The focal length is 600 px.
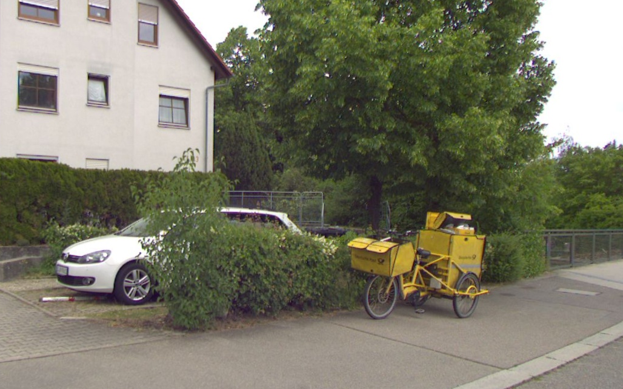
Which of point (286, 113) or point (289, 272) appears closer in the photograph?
point (289, 272)

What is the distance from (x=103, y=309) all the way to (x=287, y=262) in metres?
2.55

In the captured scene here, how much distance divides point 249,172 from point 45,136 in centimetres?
1058

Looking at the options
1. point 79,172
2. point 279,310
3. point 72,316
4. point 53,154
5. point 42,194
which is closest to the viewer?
point 72,316

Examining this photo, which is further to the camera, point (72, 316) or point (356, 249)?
point (356, 249)

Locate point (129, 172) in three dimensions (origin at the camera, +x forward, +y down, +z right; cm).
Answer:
(1718, -63, -534)

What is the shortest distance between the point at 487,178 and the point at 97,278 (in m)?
7.87

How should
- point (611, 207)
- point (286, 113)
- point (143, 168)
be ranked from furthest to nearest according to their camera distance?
point (611, 207), point (143, 168), point (286, 113)

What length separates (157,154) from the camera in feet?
68.1

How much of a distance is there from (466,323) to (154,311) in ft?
14.3

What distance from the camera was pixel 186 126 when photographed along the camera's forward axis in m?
21.6

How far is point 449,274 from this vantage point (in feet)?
30.6

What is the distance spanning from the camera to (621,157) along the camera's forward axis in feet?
198

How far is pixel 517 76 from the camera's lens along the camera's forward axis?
11398 mm

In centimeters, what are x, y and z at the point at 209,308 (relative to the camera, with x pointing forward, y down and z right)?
(690, 128, -119)

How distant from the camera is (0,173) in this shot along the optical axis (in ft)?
47.5

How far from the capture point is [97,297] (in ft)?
28.5

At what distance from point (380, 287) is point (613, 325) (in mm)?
3622

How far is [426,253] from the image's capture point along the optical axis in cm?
930

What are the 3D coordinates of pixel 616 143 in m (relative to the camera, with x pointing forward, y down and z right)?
(63.10, -4.48, 27.90)

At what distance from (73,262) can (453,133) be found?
6.49 meters

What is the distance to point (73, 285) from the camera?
839 centimetres
